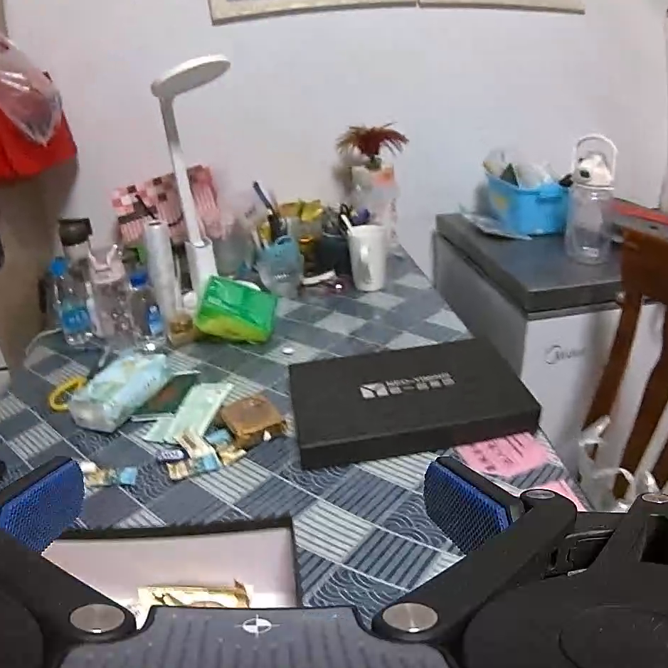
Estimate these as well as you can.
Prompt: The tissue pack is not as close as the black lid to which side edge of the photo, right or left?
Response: right

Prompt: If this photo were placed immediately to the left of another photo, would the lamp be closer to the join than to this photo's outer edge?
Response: no

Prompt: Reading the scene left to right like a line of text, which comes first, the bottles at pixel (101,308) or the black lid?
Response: the bottles

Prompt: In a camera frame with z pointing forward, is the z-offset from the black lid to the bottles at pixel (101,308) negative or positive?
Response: positive

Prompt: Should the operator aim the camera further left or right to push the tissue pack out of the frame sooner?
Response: right

